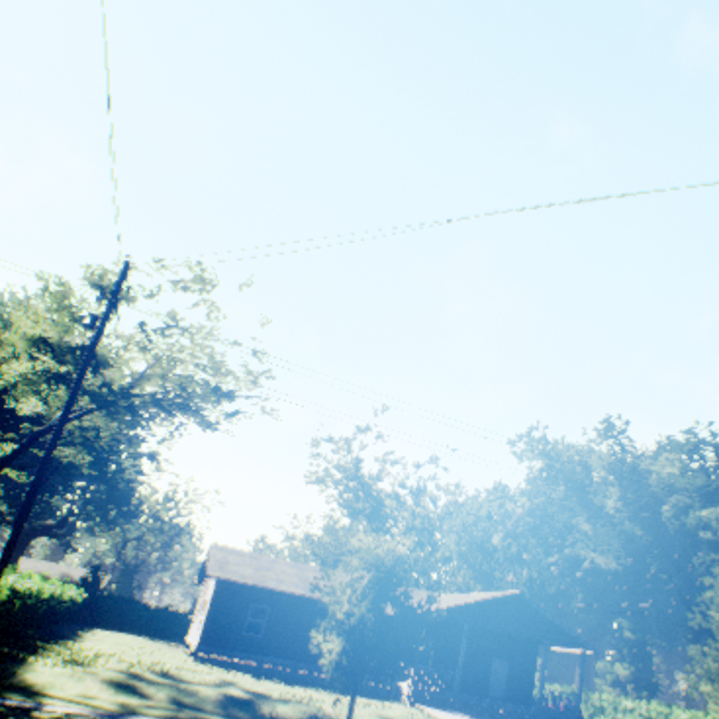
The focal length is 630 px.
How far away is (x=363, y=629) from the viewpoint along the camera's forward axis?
17.1 m

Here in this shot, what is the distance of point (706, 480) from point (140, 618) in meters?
64.2

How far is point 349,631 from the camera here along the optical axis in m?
16.8

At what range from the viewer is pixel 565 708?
3229 cm

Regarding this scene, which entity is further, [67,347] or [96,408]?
[96,408]

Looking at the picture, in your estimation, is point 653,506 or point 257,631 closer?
point 257,631

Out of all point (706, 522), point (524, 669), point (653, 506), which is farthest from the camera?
point (653, 506)

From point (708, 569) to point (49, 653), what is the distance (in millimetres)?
66868

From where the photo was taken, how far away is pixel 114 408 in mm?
23818

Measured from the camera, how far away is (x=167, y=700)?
68.0 feet

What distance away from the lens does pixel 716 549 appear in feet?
211

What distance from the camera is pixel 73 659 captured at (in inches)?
930

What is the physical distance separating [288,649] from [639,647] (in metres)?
56.1

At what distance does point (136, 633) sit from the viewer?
164ft

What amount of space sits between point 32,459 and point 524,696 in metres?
64.3

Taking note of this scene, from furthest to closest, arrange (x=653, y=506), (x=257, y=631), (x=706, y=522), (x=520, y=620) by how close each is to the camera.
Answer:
(x=653, y=506)
(x=706, y=522)
(x=257, y=631)
(x=520, y=620)

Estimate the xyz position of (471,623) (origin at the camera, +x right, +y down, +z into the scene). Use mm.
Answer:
(5969, 14195, 31365)

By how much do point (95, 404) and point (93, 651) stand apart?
11122mm

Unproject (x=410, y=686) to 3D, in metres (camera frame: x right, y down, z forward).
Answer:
(2.57, 16.40, 29.42)

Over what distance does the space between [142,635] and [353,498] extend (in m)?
27.0

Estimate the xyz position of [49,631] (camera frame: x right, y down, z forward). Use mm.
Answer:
(-16504, 15085, 35200)

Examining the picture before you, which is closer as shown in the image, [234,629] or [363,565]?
[363,565]

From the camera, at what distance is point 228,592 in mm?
33591
